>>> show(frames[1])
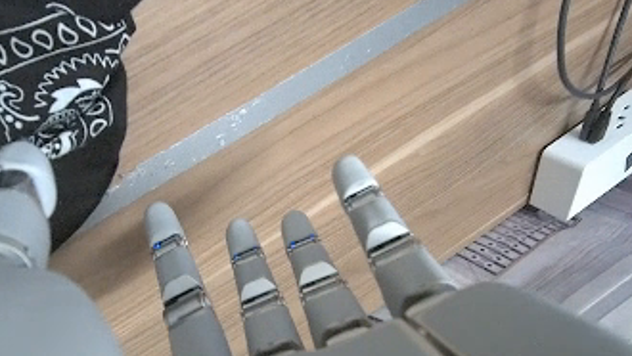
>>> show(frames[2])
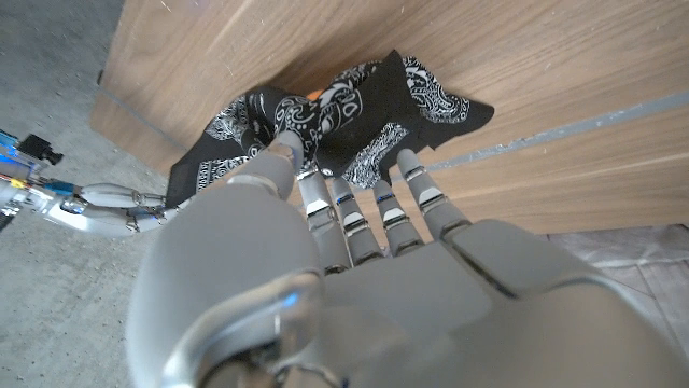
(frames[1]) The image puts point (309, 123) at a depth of 31.8 cm.
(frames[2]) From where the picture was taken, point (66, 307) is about 57.1 cm away.
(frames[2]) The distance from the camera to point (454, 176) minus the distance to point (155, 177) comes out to -27.1 cm.
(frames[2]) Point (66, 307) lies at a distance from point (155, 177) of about 35.0 cm.
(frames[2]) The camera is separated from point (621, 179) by 37.3 cm.
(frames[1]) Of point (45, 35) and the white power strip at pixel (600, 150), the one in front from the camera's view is point (45, 35).
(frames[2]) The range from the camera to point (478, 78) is 31.4 cm.
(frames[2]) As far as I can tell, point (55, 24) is 61.4 cm from the camera.
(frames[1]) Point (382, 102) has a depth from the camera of 35.6 cm.
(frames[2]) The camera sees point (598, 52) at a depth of 26.4 cm.
